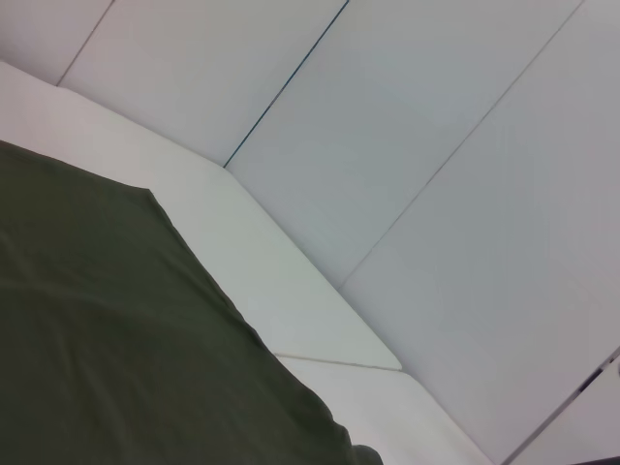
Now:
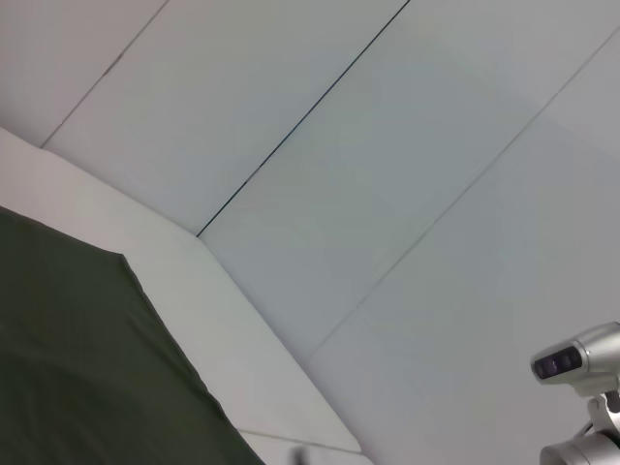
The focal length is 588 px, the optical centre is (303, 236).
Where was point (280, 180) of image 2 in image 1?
[303, 102]
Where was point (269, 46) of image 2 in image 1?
out of view
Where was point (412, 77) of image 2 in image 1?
out of view
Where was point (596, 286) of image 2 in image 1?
out of view
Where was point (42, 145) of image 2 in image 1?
[57, 83]
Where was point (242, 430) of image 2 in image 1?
[279, 355]
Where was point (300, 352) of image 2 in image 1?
[335, 276]
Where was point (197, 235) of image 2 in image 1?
[223, 166]
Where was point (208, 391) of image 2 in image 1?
[244, 321]
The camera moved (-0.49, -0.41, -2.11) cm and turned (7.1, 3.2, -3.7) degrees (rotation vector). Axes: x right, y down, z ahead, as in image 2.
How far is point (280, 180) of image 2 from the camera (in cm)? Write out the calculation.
Match in image 1: (303, 102)
Lens distortion: small
Corrected for the turn = (303, 102) rotated by (-7.1, -3.2, 3.7) degrees = (277, 176)
Shift in y = 176 − 180 = -4 px, too small to triangulate
Estimated depth ≈ 119.3 cm
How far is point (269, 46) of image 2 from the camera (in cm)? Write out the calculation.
Match in image 1: out of view, so can't triangulate
Estimated depth ≈ 106.4 cm
